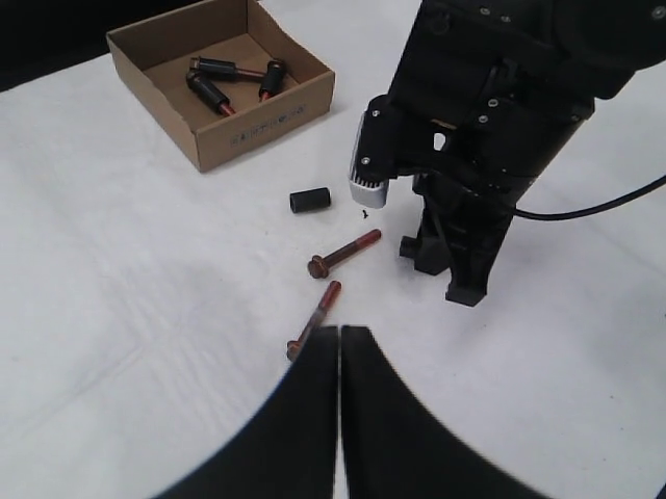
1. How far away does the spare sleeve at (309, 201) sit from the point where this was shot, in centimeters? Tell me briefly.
43.7 cm or so.
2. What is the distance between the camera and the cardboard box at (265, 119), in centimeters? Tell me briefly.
I'd estimate 45.5 cm.
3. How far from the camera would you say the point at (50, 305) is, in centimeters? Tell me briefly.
About 37.4 cm from the camera.
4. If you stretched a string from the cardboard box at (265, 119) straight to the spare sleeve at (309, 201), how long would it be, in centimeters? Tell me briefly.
They're about 8.5 cm apart.
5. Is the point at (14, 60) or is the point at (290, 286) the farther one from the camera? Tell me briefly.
The point at (14, 60), it's more distant.
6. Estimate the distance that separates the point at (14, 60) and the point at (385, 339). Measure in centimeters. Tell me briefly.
Around 44.7 cm.
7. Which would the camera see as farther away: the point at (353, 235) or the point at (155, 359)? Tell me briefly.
The point at (353, 235) sits farther back.
